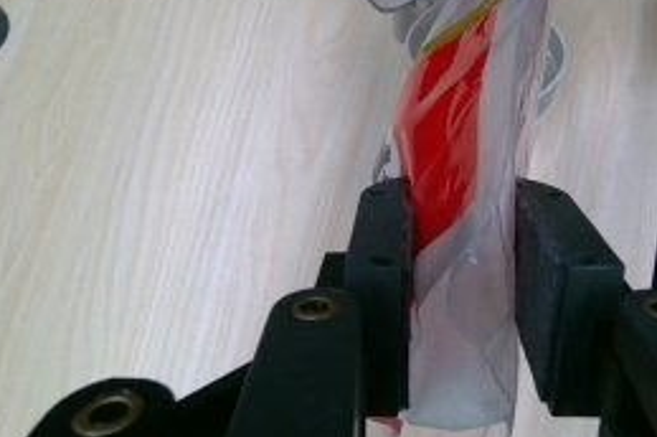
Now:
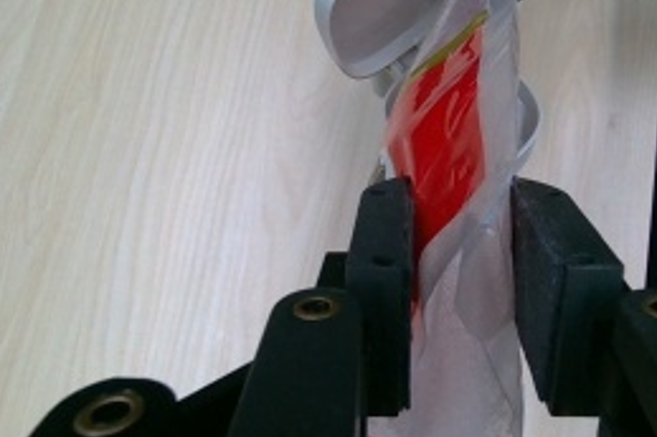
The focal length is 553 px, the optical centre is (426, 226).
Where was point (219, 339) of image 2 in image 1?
[225, 283]
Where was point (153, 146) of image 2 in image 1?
[168, 83]
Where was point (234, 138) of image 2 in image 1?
[250, 80]
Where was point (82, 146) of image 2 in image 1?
[97, 80]
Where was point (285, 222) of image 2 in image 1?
[298, 165]
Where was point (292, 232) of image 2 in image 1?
[305, 176]
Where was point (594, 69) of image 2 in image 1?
[616, 30]
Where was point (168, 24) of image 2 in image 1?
out of view
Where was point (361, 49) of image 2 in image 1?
out of view
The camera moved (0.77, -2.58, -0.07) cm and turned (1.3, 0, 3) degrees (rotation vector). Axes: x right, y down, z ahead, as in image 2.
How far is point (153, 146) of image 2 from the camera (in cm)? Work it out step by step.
In image 1: (168, 83)
Lens distortion: small
Corrected for the turn = (168, 83) rotated by (-1.3, 0, -3) degrees = (163, 110)
Shift in y = 110 - 146 = -36 px
Pixels from centre = 110 - 226 = -116 px
Depth = (focal length × move down - pixels from centre × move ahead) / shift = (553 × (-2.58) - (-116) × (-0.07)) / (-36) = (-1426.74 - 8.12) / (-36) = -1434.86 / (-36) = 39.9 cm
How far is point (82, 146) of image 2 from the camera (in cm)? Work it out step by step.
In image 1: (97, 80)
Lens distortion: small
Corrected for the turn = (97, 80) rotated by (-1.3, 0, -3) degrees = (92, 111)
Shift in y = 111 - 146 = -35 px
Pixels from centre = 111 - 226 = -115 px
Depth = (focal length × move down - pixels from centre × move ahead) / shift = (553 × (-2.58) - (-115) × (-0.07)) / (-35) = (-1426.74 - 8.05) / (-35) = -1434.79 / (-35) = 41.0 cm
